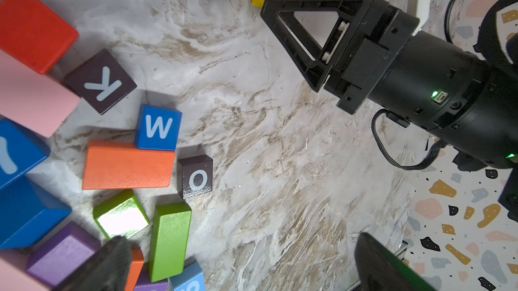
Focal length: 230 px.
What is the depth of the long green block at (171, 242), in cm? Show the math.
Actual size ≈ 3.1 cm
Opposite edges: (151, 240), (186, 245)
Size in pixels = √((186 − 151)² + (245 − 240)²) = 35 px
Depth = focal length × actual size / size in pixels = 230 × 3.1 / 35 = 20.4 cm
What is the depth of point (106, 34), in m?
0.155
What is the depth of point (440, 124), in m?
0.160
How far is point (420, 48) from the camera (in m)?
0.151
